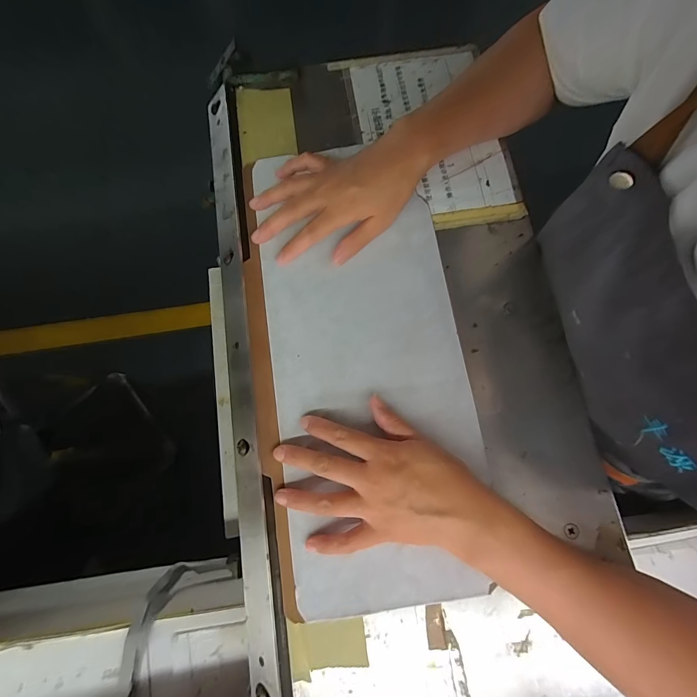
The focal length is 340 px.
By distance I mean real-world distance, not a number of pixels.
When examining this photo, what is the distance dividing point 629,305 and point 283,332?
27.0 centimetres

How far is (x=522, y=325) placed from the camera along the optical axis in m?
0.321

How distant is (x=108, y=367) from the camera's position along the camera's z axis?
1.069 metres

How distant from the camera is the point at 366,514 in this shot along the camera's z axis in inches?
10.14

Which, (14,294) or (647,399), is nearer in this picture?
(647,399)

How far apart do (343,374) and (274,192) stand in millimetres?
192

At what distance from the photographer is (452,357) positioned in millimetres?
312

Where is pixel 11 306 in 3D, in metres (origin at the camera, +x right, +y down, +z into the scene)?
(-1.472, -0.185, 1.465)

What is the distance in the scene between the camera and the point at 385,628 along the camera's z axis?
26.6 cm

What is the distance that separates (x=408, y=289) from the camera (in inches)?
12.79

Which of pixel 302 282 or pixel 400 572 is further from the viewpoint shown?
pixel 302 282

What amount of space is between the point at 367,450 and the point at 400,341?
10.5cm

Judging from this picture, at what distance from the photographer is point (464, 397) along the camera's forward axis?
0.996 feet

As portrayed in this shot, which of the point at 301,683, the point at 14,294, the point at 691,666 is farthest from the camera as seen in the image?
the point at 14,294

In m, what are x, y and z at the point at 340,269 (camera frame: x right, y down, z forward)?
(-0.008, -0.078, 0.331)

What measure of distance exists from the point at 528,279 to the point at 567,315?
0.056 metres

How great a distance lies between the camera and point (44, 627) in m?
0.372

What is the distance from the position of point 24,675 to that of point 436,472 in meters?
0.490

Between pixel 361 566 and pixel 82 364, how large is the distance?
1.131 meters

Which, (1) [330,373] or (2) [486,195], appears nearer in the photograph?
(1) [330,373]

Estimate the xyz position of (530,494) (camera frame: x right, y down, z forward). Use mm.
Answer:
(156, 126, 288)

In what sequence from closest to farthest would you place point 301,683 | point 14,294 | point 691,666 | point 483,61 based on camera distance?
1. point 691,666
2. point 301,683
3. point 483,61
4. point 14,294

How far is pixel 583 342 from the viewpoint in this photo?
11.01 inches
